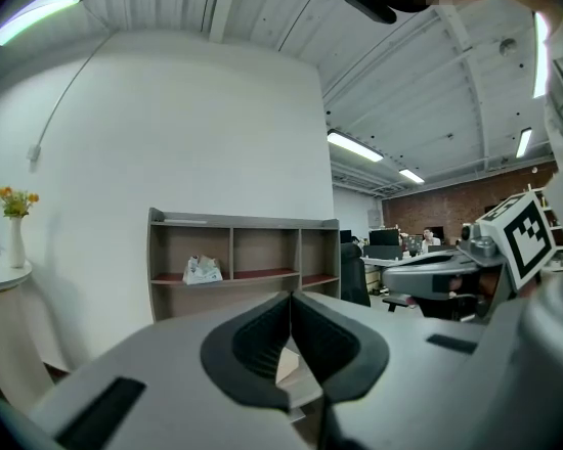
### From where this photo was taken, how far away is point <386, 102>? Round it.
Around 143 centimeters.

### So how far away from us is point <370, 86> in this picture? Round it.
Around 124 centimeters.

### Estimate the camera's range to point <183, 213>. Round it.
Around 63 centimeters.

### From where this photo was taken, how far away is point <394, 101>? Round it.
Around 137 centimeters.

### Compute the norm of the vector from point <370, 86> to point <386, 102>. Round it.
Around 40 centimeters.

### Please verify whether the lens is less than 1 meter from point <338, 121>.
No.

